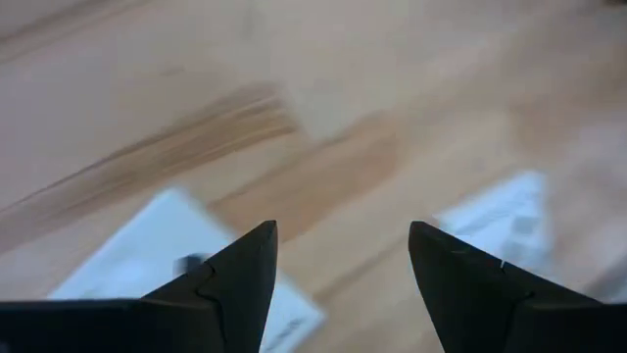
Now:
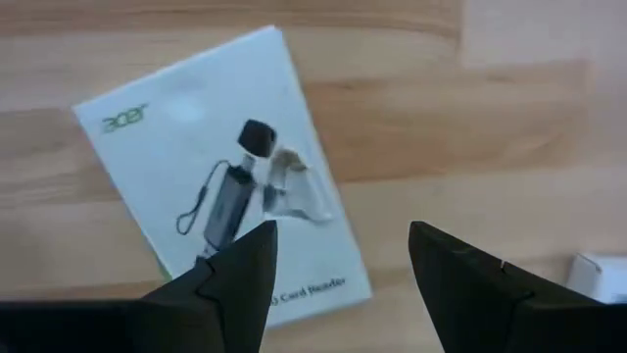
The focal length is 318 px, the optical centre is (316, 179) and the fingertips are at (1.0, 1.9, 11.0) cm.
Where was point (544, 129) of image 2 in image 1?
[378, 159]
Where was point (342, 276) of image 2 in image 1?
[294, 317]
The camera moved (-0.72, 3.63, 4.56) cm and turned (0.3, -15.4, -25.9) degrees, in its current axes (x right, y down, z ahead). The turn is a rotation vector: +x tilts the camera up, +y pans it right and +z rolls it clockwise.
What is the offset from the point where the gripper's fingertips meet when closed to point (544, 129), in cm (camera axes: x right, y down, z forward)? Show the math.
Same point in image 1: (378, 159)
Lens distortion: small
Corrected for the turn = (378, 159) rotated by (-0.3, 15.4, 25.9) degrees = (473, 211)
Shift in y = 211 − 129 = 82 px
Pixels from centre = 211 − 179 = 32 px
Depth = (focal length × move down − pixels from centre × move ahead) / shift = (318 × 3.63 − 32 × 4.56) / 82 = (1154.34 − 145.92) / 82 = 1008.42 / 82 = 12.3 cm
Right of the camera ≈ 9.0 cm
Down from the camera ≈ -1.9 cm
Offset = (right, down, depth) − fingertips = (9.0, -1.9, 12.3) − (1.0, 1.9, 11.0) = (8.0, -3.8, 1.3) cm
Between the fingers? no
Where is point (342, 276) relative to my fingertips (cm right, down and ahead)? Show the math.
Same point in image 1: (294, 317)
Lens distortion: small
Corrected for the turn = (294, 317) rotated by (-0.3, 15.4, 25.9) degrees = (319, 313)
Shift in y = 313 − 276 = 37 px
Pixels from centre = 313 − 179 = 134 px
Depth = (focal length × move down − pixels from centre × move ahead) / shift = (318 × 3.63 − 134 × 4.56) / 37 = (1154.34 − 611.04) / 37 = 543.3 / 37 = 14.7 cm
Right of the camera = (x − centre x) × depth / focal length = (342 − 316) × 14.7 / 318 = 1.2 cm
Down from the camera = (y − centre y) × depth / focal length = (276 − 179) × 14.7 / 318 = 4.5 cm
Offset = (right, down, depth) − fingertips = (1.2, 4.5, 14.7) − (1.0, 1.9, 11.0) = (0.2, 2.6, 3.7) cm
Between the fingers? no
